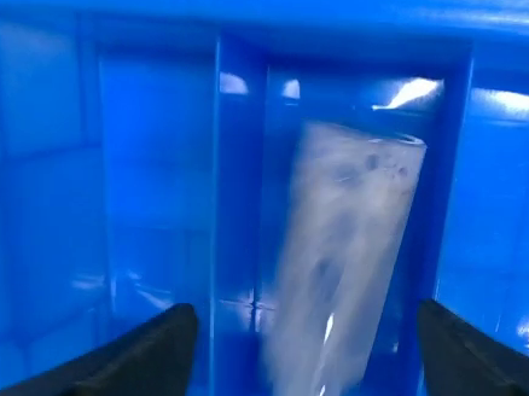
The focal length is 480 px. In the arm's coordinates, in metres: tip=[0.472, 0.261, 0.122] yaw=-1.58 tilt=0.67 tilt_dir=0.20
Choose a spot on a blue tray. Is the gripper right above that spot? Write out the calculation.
Blue tray: at (120, 115)
Spot straight below the gripper: (329, 269)
Gap right in the picture: about -0.104 m
Gap up in the picture: about 0.066 m
Picture right, in the arm's axes = (cos(yaw), sin(yaw)) = (cos(-1.58), sin(-1.58)) = (-0.009, -1.000)
Picture up, in the arm's axes = (-sin(yaw), cos(yaw)) = (1.000, -0.009)
Move = gap right * picture right + gap up * picture up = -0.104 * (-0.009, -1.000) + 0.066 * (1.000, -0.009) = (0.067, 0.103) m
Goal = tip + move = (0.472, 0.261) + (0.067, 0.103) = (0.539, 0.364) m
Length of the move = sqrt(0.067^2 + 0.103^2) = 0.123 m
Lined up (within 0.02 m)? 0.123 >= 0.02, so no
